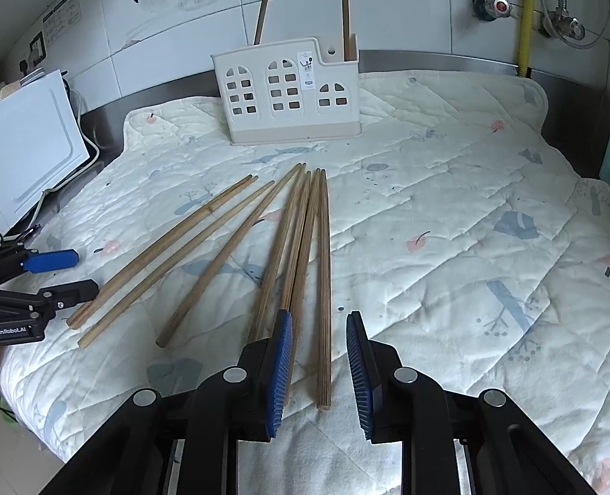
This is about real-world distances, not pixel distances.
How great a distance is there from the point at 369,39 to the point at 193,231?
0.382 meters

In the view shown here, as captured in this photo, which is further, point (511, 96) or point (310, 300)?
point (511, 96)

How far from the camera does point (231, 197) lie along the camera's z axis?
29.6 centimetres

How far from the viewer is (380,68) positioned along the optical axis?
38.3 cm

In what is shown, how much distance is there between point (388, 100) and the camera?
15.78 inches

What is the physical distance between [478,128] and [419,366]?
39.0 centimetres

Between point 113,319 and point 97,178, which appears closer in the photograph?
point 113,319

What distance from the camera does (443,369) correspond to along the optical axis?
13.5 cm

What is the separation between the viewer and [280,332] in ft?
0.343

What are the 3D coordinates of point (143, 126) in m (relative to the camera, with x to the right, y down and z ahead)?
(-0.330, -0.244, 0.508)

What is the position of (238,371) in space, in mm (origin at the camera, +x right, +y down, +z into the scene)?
(-19, 35, 79)

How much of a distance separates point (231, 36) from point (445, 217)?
0.453 m

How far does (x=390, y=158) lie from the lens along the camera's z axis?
32.1cm

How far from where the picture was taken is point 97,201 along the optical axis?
0.358 metres

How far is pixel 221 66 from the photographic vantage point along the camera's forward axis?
0.335m

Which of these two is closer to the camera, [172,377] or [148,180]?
[172,377]

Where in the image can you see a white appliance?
[20, 148]

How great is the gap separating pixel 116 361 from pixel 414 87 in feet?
1.560
